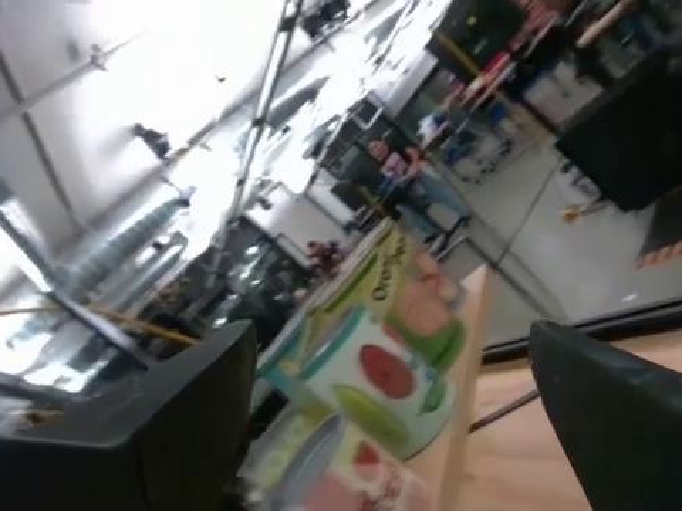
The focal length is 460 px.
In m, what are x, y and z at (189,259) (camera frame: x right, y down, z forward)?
(-1.482, 0.036, 4.571)

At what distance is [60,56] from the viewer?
107.50 inches

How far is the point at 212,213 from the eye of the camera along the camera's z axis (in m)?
4.58

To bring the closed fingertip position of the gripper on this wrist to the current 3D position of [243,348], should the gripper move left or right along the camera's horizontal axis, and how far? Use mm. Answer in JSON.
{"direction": "left", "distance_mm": 34}

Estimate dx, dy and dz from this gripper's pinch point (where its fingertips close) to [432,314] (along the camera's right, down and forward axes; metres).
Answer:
(0.053, 0.024, 0.226)

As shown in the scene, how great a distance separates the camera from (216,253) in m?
4.63

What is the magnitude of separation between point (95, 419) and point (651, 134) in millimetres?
2508

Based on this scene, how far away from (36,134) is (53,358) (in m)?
2.23

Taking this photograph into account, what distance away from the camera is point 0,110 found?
266.3 cm

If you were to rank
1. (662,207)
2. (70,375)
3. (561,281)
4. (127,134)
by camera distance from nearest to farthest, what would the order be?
1. (662,207)
2. (561,281)
3. (127,134)
4. (70,375)

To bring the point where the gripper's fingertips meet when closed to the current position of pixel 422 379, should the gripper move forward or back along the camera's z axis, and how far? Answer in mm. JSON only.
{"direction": "forward", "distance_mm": 169}

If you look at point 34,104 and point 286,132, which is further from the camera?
point 286,132

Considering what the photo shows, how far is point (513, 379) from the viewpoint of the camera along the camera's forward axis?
541 millimetres

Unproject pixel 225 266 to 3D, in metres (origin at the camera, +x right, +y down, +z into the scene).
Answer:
(-1.148, 0.107, 4.624)

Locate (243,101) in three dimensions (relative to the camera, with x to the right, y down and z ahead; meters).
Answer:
(-0.950, -1.510, 4.547)

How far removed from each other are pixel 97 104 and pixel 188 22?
2.840ft

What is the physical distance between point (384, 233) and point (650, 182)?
7.712ft

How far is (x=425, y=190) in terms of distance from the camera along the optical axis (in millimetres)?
4572

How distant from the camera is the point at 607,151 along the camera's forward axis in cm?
219.6

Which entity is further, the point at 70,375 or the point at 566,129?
the point at 70,375

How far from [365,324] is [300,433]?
0.375 feet

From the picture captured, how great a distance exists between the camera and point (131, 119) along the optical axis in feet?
11.80

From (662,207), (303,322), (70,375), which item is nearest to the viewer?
(303,322)

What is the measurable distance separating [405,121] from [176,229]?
2536 millimetres

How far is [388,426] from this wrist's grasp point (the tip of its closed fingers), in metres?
0.18

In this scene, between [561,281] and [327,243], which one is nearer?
[561,281]

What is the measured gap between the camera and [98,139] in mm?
3472
